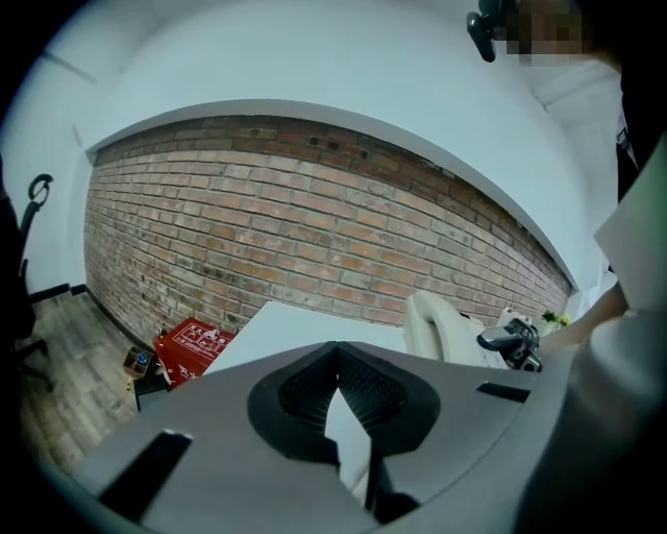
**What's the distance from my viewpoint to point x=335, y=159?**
19.3 in

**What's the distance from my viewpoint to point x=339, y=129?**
18.4 in

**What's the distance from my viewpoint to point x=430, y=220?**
21.3 in

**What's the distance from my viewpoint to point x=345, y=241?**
21.4 in

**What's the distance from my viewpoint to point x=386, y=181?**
20.1 in

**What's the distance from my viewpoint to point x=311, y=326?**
18.8 in

